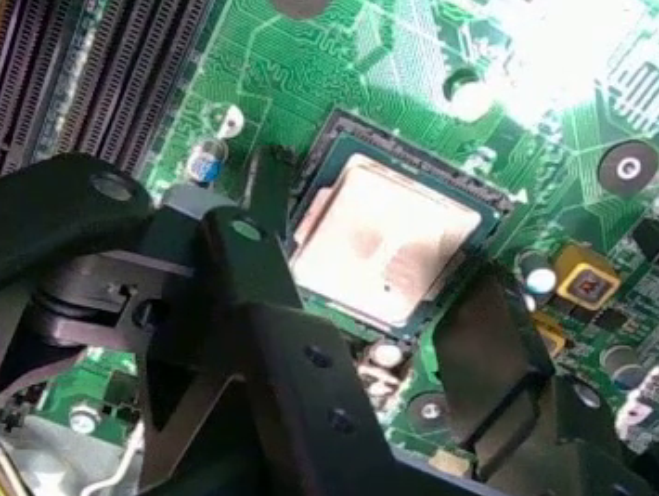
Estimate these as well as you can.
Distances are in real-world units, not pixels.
range pixel (277, 54) to pixel (542, 391) - 7.7 centimeters.
3D dist pixel (559, 333) to pixel (422, 452) - 5.2 centimeters.
line length pixel (114, 452) to pixel (453, 400) - 10.7 centimeters.
depth of pixel (277, 54) - 13.9 centimeters.
which nearer pixel (453, 400) vs pixel (542, 391) - Pixel (542, 391).
larger camera distance pixel (559, 333) or pixel (114, 452) - Pixel (114, 452).
